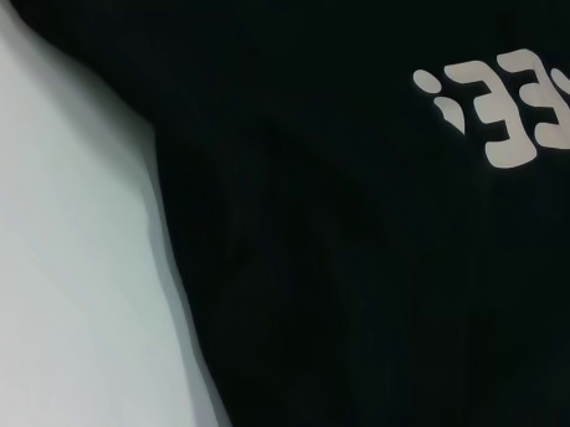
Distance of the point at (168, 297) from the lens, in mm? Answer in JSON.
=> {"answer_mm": 216}
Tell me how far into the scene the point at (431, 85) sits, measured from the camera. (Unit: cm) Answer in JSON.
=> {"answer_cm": 32.0}
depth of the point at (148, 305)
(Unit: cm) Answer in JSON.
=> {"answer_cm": 21.2}
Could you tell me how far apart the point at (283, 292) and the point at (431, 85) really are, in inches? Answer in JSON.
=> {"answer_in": 5.3}
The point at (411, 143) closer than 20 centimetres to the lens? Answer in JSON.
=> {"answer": false}
